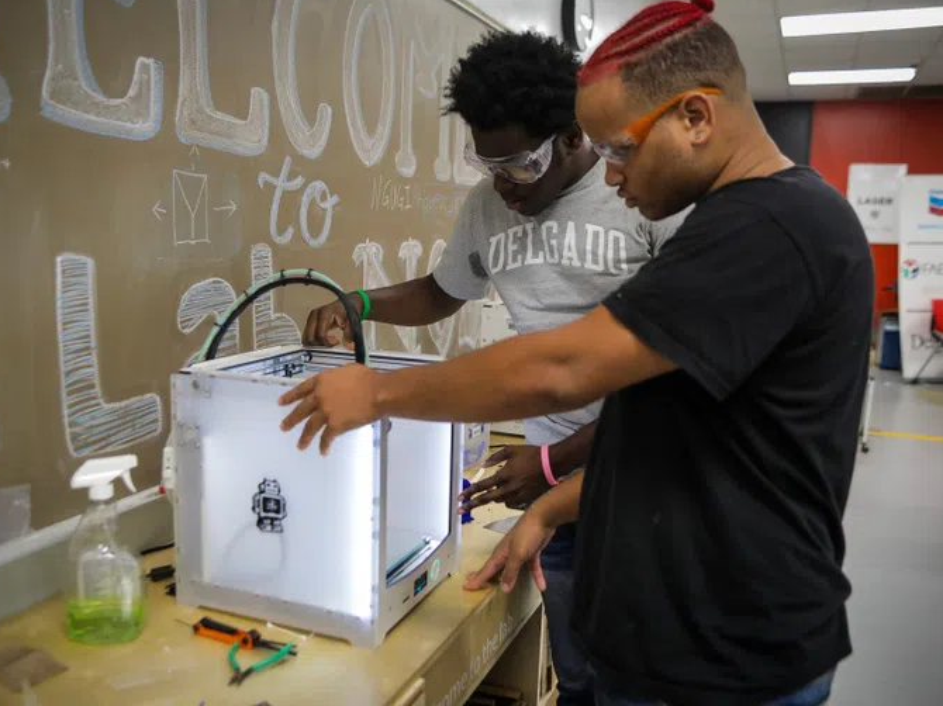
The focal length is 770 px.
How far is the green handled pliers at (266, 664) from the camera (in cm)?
99.5
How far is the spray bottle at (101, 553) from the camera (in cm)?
109.4
